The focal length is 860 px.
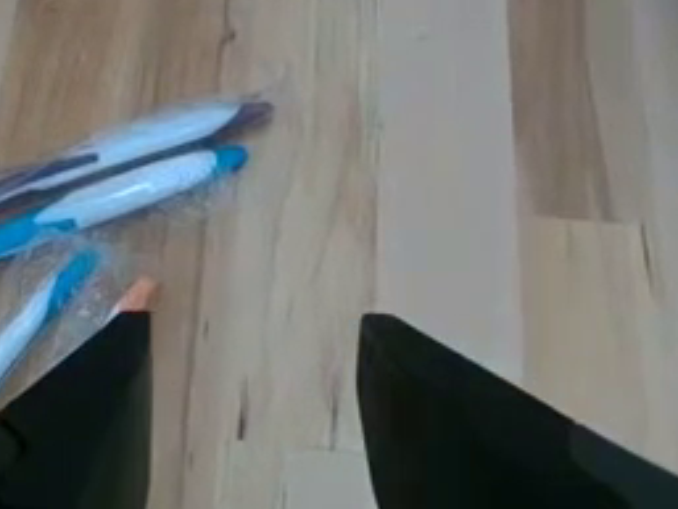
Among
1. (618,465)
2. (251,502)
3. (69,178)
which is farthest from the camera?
(69,178)

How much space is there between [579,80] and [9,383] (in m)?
0.21

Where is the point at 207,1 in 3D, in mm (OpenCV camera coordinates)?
(-48, -92, 302)

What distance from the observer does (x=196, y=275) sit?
0.875 feet

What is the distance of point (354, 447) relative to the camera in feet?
0.84

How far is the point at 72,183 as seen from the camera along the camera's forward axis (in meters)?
0.27

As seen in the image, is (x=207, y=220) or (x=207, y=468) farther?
(x=207, y=220)

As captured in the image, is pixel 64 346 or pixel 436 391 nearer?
pixel 436 391

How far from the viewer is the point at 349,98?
0.970 feet

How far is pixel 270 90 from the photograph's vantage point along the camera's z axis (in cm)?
29.3

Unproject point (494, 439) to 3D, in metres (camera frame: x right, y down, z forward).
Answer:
(0.012, 0.015, 0.075)

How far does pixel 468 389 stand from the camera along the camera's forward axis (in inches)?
3.35

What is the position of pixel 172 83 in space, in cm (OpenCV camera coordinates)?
(-5.8, -5.9, 28.9)

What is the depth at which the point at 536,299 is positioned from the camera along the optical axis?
10.99 inches

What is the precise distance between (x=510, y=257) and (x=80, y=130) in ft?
0.48

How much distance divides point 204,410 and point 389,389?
0.555 ft

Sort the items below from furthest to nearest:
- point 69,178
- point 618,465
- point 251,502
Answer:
1. point 69,178
2. point 251,502
3. point 618,465

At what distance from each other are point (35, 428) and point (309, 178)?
0.713ft

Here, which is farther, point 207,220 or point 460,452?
point 207,220

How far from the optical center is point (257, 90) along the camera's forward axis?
0.955ft

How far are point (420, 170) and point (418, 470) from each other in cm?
20.9

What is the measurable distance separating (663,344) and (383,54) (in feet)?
0.42

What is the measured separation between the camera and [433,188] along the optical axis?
0.29 meters
